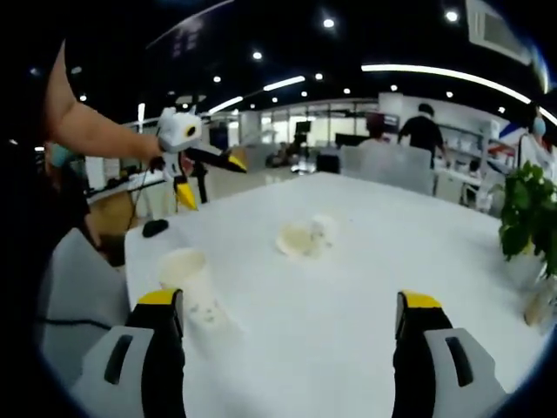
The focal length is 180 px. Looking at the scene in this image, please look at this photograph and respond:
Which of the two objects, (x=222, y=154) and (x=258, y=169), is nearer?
(x=222, y=154)

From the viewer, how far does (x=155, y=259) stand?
13.91 inches

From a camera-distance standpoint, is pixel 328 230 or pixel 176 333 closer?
pixel 176 333

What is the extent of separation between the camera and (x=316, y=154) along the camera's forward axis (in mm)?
5345

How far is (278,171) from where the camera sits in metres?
5.374

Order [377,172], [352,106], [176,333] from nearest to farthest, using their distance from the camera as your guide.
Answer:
[176,333], [377,172], [352,106]

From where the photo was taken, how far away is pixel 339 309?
0.826ft

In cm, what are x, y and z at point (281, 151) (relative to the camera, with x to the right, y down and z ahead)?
(-20.8, -192.3, 570.6)

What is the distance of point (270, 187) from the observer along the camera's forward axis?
91.0 centimetres

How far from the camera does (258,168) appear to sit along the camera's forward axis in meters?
5.536

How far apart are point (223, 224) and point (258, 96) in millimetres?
5984

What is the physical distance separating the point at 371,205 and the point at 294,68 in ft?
13.934

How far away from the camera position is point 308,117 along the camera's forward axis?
5.365 metres

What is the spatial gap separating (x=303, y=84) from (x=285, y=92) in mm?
626

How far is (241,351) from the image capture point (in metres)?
0.185

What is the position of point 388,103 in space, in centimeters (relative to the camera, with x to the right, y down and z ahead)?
(271.7, -294.2, 381.4)

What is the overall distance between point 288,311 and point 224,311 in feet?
0.329

